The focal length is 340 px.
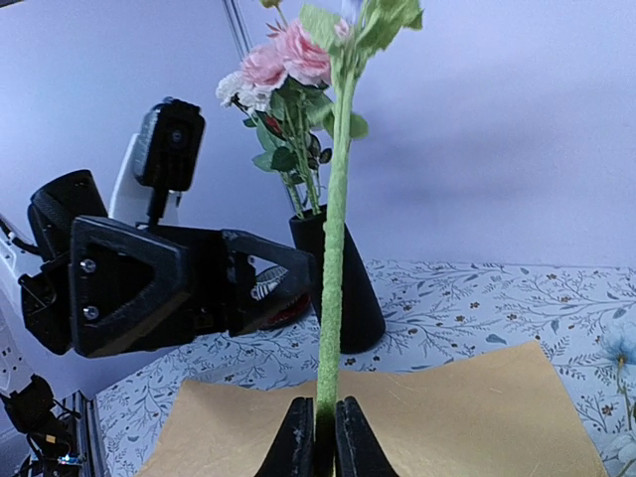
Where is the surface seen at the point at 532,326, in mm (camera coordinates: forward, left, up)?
(381, -285, -120)

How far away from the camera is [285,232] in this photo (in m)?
0.949

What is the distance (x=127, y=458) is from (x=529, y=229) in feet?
2.399

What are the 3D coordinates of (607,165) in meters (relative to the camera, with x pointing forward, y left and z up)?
(0.365, -0.424, 0.105)

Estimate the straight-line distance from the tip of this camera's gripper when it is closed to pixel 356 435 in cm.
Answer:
2.6

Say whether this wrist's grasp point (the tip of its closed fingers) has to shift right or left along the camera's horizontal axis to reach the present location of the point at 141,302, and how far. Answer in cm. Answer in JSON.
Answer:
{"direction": "left", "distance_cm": 6.7}

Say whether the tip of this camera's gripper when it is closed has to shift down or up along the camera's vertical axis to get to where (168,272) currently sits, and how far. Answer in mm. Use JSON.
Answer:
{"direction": "up", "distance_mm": 40}

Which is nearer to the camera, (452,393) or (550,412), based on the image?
(550,412)

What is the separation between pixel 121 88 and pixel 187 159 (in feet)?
2.191

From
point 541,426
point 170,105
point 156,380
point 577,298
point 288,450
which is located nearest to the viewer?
point 288,450

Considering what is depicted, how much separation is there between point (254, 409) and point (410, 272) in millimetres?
422

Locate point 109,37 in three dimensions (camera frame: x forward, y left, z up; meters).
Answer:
(0.610, 0.507, 0.482)

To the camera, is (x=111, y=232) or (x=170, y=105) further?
(x=170, y=105)

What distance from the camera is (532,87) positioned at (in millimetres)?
411

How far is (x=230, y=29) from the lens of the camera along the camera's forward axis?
81.6 cm

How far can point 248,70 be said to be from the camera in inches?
12.28

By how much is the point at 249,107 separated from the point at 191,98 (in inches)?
15.00

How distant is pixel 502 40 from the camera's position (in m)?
0.411

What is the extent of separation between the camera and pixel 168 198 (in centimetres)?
19.1

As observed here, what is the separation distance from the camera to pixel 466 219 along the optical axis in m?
0.599

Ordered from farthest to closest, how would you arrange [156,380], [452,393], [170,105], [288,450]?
[156,380]
[452,393]
[170,105]
[288,450]

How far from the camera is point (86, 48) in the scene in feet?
1.898

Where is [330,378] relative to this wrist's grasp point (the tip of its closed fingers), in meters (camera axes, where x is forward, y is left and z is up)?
(-0.007, -0.002, 0.014)

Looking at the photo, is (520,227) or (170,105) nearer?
(170,105)

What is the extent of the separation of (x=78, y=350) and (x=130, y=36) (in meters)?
0.835

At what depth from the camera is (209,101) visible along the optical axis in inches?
31.23

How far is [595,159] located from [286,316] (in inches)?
24.17
